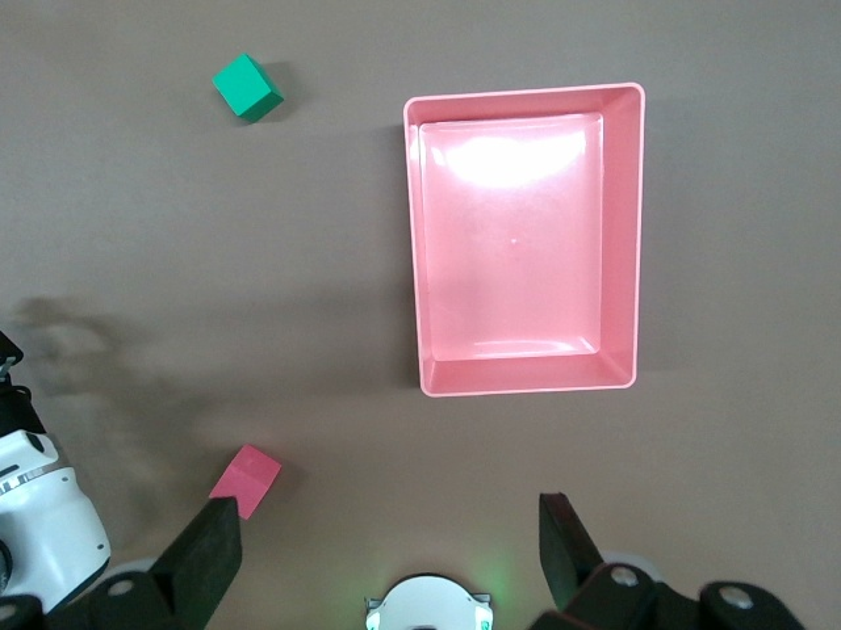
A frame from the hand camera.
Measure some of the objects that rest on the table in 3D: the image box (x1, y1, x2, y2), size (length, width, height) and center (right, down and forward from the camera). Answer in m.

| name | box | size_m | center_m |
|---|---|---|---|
| green cube | [213, 54, 284, 122] | [0.054, 0.054, 0.050] | [-0.193, -0.258, 0.583] |
| pink plastic bin | [405, 84, 644, 396] | [0.325, 0.245, 0.084] | [0.114, -0.080, 0.592] |

